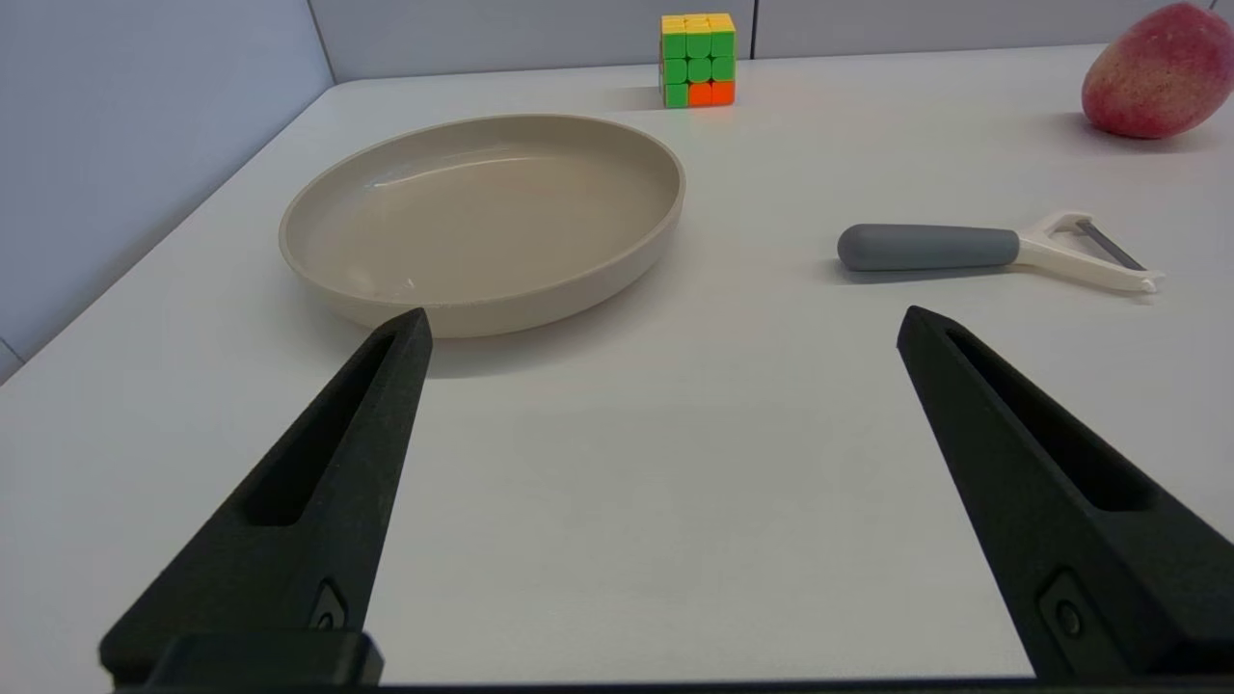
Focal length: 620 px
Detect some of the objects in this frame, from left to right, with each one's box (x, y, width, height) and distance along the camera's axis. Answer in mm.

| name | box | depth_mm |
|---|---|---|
| beige oval bowl | [280, 115, 404, 222] | 360 |
| rubik's cube | [660, 13, 76, 95] | 471 |
| gray vegetable peeler | [838, 211, 326, 82] | 297 |
| red peach | [1082, 2, 152, 137] | 374 |

